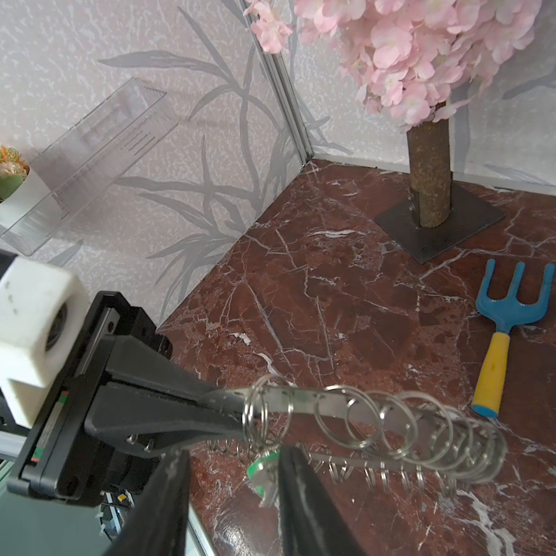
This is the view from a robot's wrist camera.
Left/right offset of the matt yellow handle with respect to the end effector? A rough figure will do. Reply in plain English.
Answer:
About 31 cm to the right.
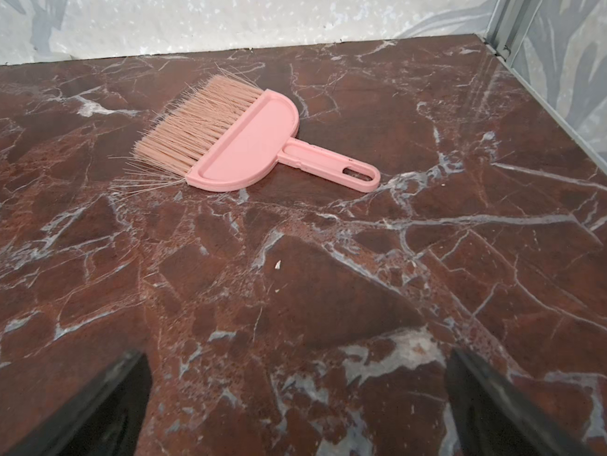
Left/right offset of the pink hand brush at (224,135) with respect to the end effector? A rough figure will do. Reply in plain English.
Answer:
About 6 cm to the left.
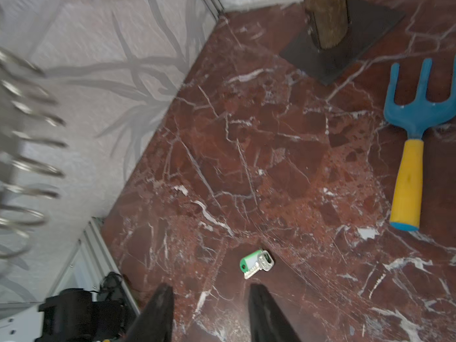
Left/right offset of the matt yellow handle with respect to the end effector? A rough figure will do. Reply in plain English.
Answer:
About 23 cm to the right.
